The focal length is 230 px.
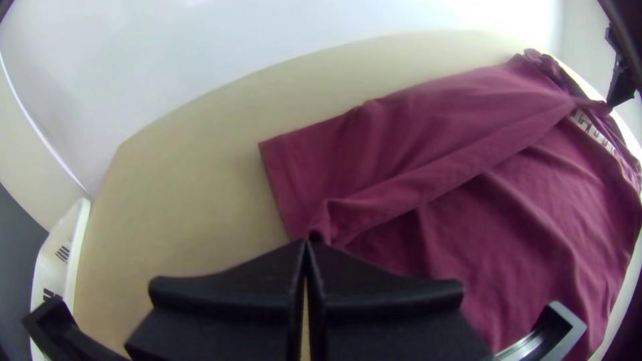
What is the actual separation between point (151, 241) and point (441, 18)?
847mm

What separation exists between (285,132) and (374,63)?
0.19 meters

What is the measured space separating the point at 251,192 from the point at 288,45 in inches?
16.82

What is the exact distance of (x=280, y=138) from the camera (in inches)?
8.72

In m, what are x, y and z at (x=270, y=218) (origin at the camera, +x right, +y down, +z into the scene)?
(-0.026, 0.026, 0.171)

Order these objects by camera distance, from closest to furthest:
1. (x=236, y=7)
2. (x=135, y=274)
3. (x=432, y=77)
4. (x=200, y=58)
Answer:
(x=135, y=274)
(x=432, y=77)
(x=236, y=7)
(x=200, y=58)

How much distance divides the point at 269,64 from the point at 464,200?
1.622 ft

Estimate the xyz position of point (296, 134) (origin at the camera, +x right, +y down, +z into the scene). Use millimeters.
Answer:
(-8, -50, 221)

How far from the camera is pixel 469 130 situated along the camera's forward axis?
172mm

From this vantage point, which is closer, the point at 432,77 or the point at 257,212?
the point at 257,212

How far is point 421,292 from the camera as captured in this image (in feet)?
0.12

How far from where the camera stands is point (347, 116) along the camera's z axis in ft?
0.72

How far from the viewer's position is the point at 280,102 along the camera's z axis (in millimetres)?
279

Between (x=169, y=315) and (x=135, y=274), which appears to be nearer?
(x=169, y=315)

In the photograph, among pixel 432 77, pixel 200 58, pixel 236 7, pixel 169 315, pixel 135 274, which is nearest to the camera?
pixel 169 315

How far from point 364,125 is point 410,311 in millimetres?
185

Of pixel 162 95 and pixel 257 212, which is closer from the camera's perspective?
pixel 257 212

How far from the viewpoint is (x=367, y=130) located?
19.6cm

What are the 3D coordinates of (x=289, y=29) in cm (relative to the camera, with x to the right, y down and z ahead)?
(-3.5, -35.1, 43.6)

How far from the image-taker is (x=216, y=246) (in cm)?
16.6

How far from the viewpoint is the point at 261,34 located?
1.404 feet

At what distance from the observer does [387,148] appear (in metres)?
0.18

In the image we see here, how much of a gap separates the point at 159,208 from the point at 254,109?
17.0 cm
